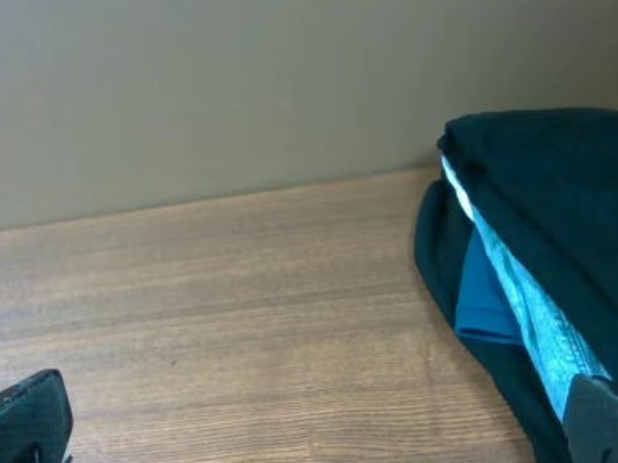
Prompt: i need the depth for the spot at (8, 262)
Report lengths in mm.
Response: 578

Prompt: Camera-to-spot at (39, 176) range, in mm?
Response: 621

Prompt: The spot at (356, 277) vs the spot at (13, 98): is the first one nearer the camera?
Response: yes

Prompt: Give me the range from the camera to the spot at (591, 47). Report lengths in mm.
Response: 546

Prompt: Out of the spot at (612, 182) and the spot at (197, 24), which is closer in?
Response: spot at (612, 182)

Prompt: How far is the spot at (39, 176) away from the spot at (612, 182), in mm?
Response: 599

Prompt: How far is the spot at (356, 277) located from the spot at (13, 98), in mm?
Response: 426

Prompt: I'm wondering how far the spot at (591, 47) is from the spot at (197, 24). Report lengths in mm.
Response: 427

